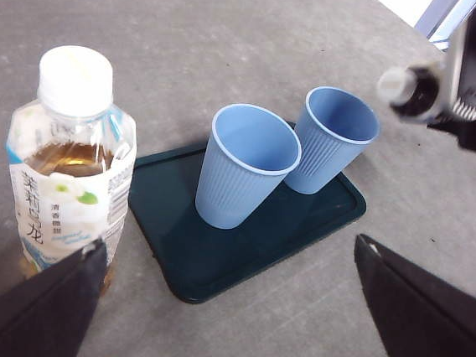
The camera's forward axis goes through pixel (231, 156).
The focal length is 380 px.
What is the vector from the point where the gripper's fingertips close together to the blue cup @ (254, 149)? Camera axes: x right, y down, z forward. Unit: inches.
(0.8, -1.4, 10.1)
